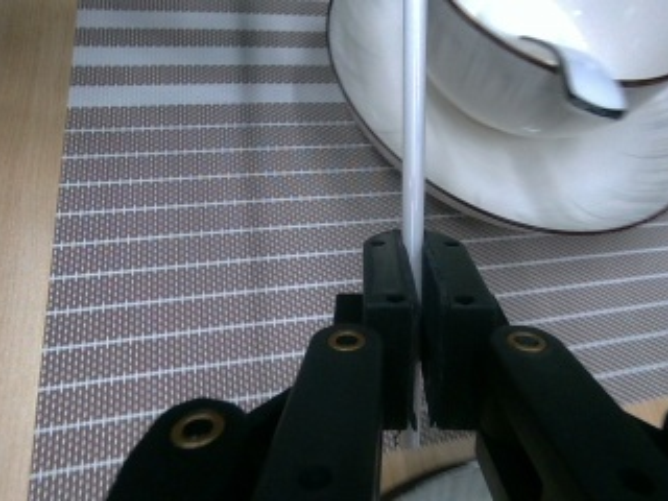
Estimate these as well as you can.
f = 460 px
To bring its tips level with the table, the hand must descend 6.6 cm.
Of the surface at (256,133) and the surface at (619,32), the surface at (619,32) is higher.
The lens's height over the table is 16.9 cm.
